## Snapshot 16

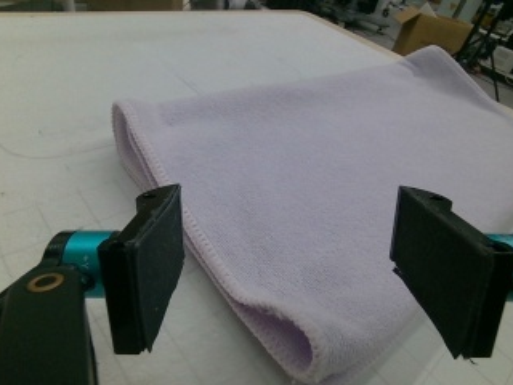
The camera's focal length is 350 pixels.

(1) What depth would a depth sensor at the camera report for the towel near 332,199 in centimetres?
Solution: 20.1 centimeters
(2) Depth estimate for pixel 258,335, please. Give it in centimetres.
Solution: 13.0 centimeters
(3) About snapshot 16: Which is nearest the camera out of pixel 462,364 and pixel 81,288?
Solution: pixel 81,288
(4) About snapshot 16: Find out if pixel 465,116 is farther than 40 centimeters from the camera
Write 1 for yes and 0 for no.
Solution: 0
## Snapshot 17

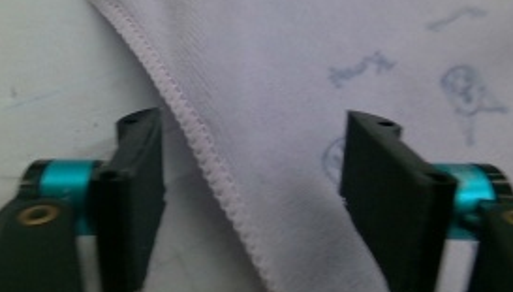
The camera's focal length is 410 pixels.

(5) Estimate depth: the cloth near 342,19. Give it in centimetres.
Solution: 15.4 centimeters
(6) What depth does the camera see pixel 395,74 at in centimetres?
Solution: 14.2 centimeters
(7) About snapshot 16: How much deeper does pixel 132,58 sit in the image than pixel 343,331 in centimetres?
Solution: 20.6 centimeters
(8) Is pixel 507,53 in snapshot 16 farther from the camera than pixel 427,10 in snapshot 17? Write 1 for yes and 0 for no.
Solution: 1
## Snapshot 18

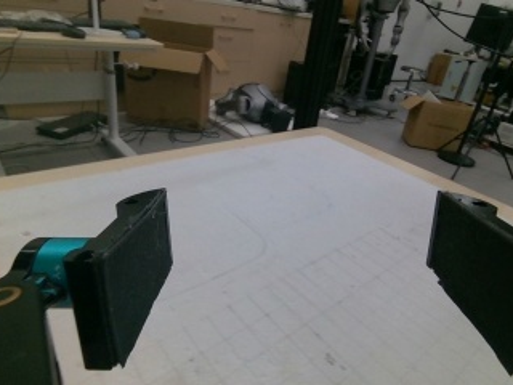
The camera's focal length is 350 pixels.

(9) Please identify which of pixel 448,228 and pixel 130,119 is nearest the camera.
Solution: pixel 448,228
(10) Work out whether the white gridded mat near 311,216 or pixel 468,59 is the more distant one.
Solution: pixel 468,59
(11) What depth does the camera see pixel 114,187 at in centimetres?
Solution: 41.3 centimeters
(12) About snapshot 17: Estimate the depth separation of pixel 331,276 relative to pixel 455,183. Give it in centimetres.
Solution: 2.3 centimeters
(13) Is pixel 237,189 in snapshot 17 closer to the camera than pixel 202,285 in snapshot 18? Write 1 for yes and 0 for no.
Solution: 1
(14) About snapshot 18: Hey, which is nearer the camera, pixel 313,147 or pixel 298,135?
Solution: pixel 313,147
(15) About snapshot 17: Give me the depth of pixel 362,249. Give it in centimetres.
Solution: 9.7 centimeters
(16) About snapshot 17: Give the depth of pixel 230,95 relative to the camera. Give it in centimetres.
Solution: 10.7 centimeters
